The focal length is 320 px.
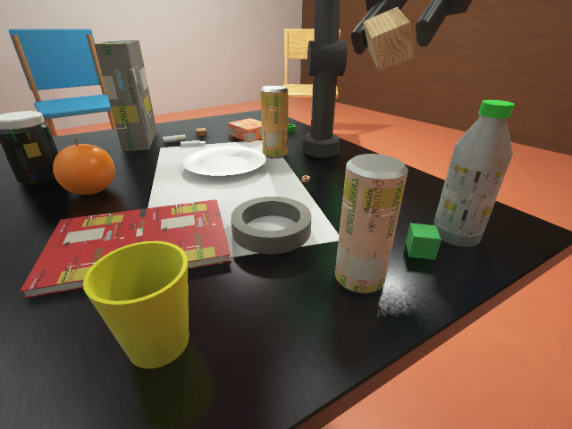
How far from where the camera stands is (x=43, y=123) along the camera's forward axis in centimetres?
54.0

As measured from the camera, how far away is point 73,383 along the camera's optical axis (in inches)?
9.80

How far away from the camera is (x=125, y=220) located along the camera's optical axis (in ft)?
1.43

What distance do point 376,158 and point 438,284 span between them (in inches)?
6.20

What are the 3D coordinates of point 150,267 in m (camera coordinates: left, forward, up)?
(0.115, 0.276, -0.045)

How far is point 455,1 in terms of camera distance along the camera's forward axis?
0.978 ft

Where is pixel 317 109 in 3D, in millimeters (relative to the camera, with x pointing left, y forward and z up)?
(-62, 637, 206)

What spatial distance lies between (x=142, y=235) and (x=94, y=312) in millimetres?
115

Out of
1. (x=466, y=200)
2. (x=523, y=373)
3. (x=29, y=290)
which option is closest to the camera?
(x=29, y=290)

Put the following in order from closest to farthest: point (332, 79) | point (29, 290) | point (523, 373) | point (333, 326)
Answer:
point (333, 326)
point (29, 290)
point (332, 79)
point (523, 373)

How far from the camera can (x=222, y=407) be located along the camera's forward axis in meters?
0.23

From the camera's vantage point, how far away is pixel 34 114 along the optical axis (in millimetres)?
528

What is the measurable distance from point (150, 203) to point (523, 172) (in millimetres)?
2575

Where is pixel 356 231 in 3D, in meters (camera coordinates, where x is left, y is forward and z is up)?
(-0.064, 0.296, -0.015)

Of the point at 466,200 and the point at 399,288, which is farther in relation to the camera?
the point at 466,200

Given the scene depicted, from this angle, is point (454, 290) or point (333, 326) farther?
point (454, 290)

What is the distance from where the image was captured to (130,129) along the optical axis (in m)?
0.68

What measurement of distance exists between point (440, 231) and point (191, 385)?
33.6cm

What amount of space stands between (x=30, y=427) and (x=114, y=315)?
0.322ft

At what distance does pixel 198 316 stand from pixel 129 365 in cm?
6.8

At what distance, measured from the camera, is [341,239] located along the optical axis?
0.32 meters

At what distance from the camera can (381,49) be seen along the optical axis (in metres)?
0.28
